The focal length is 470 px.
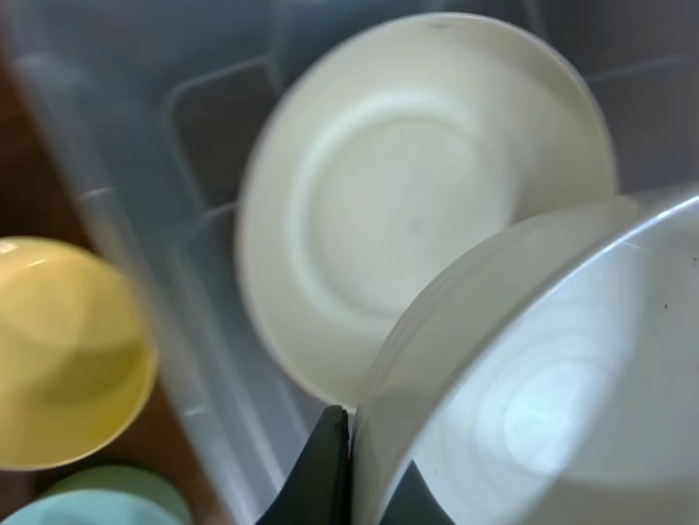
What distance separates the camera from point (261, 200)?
0.758 ft

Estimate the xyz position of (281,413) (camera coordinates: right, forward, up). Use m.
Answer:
(-0.044, 0.312, -0.099)

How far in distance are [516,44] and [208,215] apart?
19.3 cm

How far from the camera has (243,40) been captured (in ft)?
0.909

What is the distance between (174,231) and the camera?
289 millimetres

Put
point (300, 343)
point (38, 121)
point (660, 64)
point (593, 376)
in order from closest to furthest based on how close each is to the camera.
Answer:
point (593, 376)
point (300, 343)
point (38, 121)
point (660, 64)

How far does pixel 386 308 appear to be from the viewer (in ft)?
0.925

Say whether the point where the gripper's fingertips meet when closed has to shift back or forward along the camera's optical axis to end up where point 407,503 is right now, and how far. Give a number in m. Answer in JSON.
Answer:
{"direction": "back", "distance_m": 0.037}

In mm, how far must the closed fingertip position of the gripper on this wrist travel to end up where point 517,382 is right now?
52

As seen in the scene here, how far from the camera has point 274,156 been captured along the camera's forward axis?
0.758 ft

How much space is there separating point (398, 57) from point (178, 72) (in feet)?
0.430

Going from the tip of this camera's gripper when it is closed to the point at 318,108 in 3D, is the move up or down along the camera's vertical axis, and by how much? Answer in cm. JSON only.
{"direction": "up", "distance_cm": 11.1}

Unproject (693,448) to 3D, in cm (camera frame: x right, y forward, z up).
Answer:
(9.8, 13.0, -5.3)

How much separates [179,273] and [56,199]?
0.080m

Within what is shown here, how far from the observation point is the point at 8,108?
26.6cm

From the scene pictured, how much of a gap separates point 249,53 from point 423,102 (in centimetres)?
10.7

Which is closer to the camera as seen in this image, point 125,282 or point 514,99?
point 514,99

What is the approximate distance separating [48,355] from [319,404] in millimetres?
167

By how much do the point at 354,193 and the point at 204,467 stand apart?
0.202 metres

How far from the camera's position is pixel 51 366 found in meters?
0.283

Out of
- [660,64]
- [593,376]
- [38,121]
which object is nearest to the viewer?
[593,376]

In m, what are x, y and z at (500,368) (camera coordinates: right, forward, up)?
(0.039, 0.120, -0.027)

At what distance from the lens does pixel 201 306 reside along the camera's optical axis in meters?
0.296

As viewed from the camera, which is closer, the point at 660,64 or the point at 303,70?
the point at 303,70

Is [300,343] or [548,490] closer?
[548,490]

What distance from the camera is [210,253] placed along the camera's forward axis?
29.4 cm

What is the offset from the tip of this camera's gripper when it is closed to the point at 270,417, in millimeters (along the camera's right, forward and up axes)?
(-53, 216, -68)
